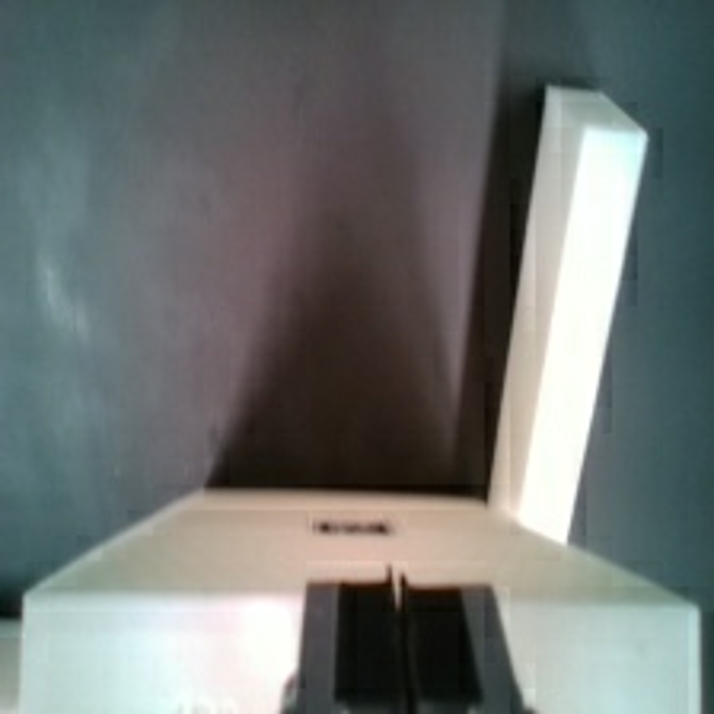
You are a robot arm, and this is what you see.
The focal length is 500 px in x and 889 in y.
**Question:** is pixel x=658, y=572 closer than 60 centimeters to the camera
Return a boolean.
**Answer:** True

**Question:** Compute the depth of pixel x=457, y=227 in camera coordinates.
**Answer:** Somewhere near 19.0 centimeters.

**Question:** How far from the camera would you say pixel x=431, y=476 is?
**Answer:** 22.1 centimeters or so.

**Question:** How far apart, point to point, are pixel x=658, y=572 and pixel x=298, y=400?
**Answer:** roughly 18.1 centimeters

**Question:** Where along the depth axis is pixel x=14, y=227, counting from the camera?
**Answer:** Approximately 18.1 centimeters.

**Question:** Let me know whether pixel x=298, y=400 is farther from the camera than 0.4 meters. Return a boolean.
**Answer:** False

